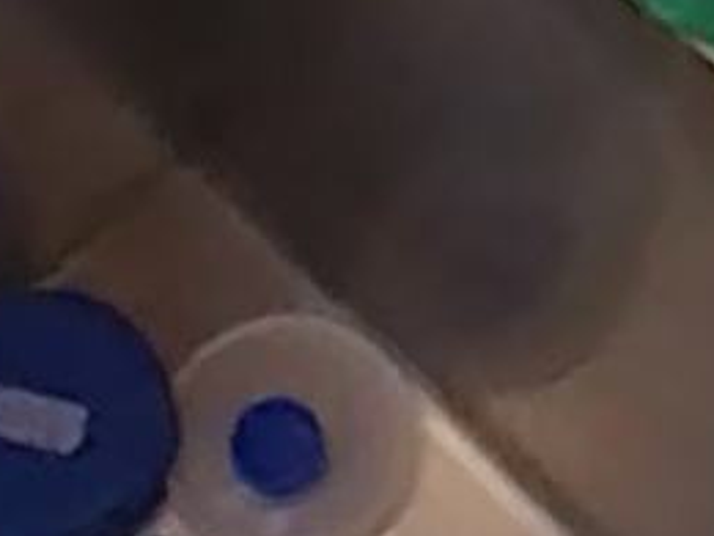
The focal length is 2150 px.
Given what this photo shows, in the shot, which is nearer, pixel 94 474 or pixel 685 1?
pixel 685 1

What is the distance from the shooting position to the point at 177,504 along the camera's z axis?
0.926 metres

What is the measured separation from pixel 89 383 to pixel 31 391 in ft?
0.082

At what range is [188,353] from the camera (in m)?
0.960

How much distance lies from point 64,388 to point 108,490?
48 mm

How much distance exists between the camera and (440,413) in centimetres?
95.6

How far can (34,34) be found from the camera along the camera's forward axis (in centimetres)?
87.9

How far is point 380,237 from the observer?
3.232 feet

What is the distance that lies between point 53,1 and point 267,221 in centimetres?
17.0

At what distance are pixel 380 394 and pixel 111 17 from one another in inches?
8.05

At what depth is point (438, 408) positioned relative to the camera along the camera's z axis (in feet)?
3.151

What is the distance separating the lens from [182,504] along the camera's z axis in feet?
3.039

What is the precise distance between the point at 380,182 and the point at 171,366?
126mm

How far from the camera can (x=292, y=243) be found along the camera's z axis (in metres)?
0.996

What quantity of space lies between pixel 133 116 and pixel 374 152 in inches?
4.37

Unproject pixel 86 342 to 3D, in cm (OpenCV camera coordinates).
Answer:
(-11.7, 3.2, 92.8)

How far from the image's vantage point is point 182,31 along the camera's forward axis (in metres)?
0.895

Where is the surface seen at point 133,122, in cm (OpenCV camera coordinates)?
(-9.8, -6.4, 93.7)

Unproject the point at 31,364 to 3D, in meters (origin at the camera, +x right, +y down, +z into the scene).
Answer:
(-0.140, 0.042, 0.925)
